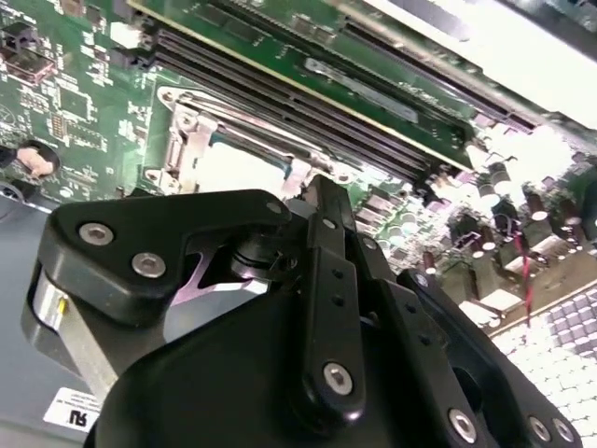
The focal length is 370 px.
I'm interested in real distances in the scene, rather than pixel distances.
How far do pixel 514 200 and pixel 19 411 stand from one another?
0.27 meters

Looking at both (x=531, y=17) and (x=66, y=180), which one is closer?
(x=531, y=17)

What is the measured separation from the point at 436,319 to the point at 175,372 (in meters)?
0.08

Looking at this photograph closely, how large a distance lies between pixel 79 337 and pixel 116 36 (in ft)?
0.39

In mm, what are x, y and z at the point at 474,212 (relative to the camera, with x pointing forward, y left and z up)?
(195, -94, 5)

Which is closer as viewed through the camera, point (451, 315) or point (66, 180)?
point (451, 315)

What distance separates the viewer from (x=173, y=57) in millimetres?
157

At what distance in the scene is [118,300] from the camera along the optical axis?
0.07 m

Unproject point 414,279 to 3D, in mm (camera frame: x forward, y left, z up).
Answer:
(122, -39, -19)

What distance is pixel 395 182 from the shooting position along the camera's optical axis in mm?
190

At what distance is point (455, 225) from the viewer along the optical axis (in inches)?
8.02

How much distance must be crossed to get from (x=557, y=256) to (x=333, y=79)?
0.15 m

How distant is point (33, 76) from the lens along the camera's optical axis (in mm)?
164

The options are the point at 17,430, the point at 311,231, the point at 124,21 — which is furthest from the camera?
the point at 17,430

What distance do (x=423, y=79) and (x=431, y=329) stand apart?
104 millimetres

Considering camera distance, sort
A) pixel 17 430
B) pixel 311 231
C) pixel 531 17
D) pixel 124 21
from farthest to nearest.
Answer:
pixel 17 430, pixel 124 21, pixel 311 231, pixel 531 17

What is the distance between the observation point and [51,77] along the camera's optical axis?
179mm

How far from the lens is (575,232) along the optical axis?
17.9cm

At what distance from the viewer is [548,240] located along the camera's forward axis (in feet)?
0.59

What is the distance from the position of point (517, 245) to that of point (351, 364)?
0.546 ft

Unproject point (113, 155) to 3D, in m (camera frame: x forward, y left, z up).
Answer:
(0.209, 0.105, 0.037)

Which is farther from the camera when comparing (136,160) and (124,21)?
(136,160)

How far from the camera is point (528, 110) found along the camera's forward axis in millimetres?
81
